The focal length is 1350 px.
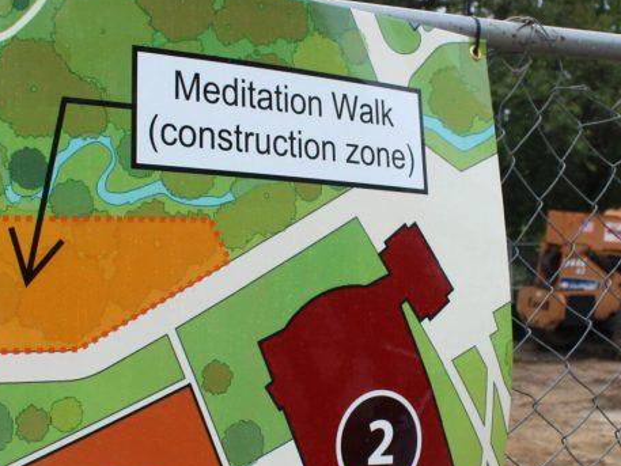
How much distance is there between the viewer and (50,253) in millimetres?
1678

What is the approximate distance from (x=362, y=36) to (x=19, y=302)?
627 mm

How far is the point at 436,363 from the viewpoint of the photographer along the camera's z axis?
6.44ft

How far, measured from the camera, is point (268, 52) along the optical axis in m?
1.86

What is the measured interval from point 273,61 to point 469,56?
0.36m

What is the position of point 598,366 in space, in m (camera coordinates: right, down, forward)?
(4.07, 1.88, 18.91)

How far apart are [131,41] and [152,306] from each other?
34 centimetres

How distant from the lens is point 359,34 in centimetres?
194

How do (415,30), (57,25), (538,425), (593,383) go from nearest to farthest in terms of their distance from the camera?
(57,25)
(415,30)
(538,425)
(593,383)

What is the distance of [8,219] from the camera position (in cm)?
165

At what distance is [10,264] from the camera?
65.1 inches

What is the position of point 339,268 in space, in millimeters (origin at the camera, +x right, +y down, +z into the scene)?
(40, 49, 1890)

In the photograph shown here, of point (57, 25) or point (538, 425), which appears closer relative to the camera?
point (57, 25)

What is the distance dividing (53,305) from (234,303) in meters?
0.25

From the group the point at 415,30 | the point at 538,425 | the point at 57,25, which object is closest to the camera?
the point at 57,25

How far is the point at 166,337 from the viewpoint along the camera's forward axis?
5.76 ft

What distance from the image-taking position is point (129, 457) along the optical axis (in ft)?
5.70

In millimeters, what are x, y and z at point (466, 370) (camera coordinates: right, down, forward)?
(232, 204, 1996)

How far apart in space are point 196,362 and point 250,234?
19 centimetres

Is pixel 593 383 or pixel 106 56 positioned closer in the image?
pixel 106 56

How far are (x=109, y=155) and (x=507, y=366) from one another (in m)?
0.72

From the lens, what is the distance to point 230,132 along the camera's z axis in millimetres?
1820

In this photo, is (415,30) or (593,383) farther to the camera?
(593,383)
